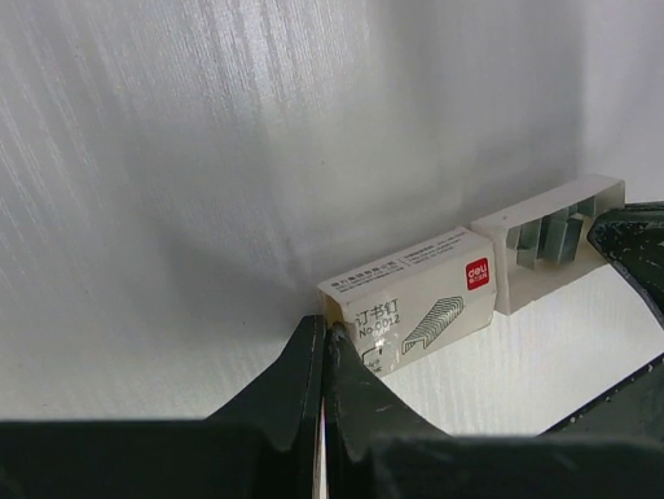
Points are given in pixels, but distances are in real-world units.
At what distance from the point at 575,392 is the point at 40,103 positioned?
0.786 ft

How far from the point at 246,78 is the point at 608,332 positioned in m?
0.200

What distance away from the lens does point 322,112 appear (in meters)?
0.128

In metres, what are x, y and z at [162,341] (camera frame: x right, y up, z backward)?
(-0.044, -0.024, -0.128)

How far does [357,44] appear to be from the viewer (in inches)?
4.95

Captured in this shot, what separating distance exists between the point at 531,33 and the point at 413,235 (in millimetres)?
68

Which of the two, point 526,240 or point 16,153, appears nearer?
point 16,153

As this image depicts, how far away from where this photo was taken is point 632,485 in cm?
3.1

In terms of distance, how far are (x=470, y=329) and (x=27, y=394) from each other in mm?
123

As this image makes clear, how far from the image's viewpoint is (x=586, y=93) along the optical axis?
0.170m

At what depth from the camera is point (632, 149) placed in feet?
0.627

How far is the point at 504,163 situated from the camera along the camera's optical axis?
16.3cm

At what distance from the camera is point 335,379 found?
0.096 metres

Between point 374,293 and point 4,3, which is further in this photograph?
point 374,293

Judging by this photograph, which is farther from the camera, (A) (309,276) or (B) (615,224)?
(B) (615,224)

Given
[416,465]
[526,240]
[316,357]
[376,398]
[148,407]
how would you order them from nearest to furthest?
[416,465]
[376,398]
[316,357]
[148,407]
[526,240]

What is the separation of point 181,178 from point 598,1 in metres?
0.137

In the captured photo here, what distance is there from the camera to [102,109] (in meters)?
0.104

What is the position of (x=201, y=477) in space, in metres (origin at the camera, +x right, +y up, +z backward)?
(-0.008, -0.014, -0.031)

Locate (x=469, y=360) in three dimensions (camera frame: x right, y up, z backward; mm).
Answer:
(52, -42, -190)

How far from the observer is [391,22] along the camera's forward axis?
128 mm

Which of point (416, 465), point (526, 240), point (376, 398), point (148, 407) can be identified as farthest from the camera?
point (526, 240)

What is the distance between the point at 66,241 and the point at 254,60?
0.058 metres
